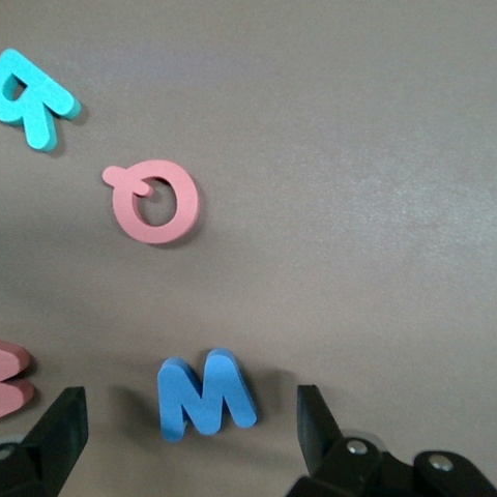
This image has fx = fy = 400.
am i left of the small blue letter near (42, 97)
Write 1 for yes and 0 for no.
0
